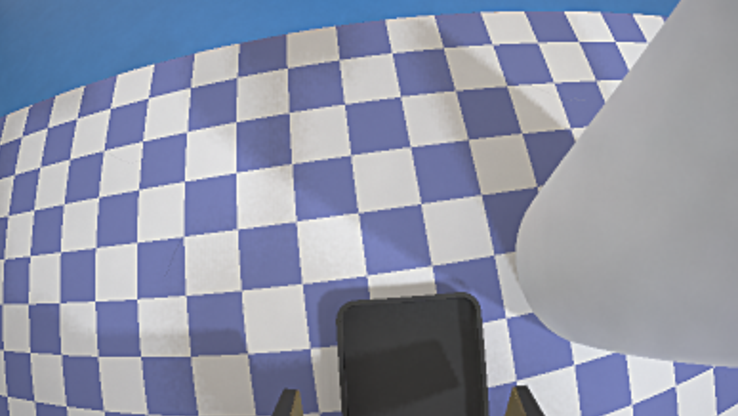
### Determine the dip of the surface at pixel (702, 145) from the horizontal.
89°

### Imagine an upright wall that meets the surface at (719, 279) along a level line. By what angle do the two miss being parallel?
1°

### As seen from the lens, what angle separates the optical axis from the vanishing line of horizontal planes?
73°

